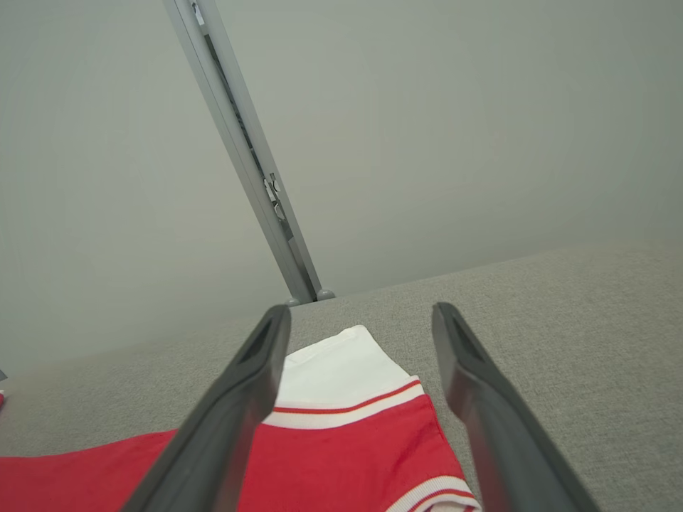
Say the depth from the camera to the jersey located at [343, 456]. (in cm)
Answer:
around 20.9 centimetres
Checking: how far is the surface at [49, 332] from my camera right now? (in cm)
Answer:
around 90.0 centimetres
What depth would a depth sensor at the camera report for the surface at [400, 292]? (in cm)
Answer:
around 40.4 centimetres
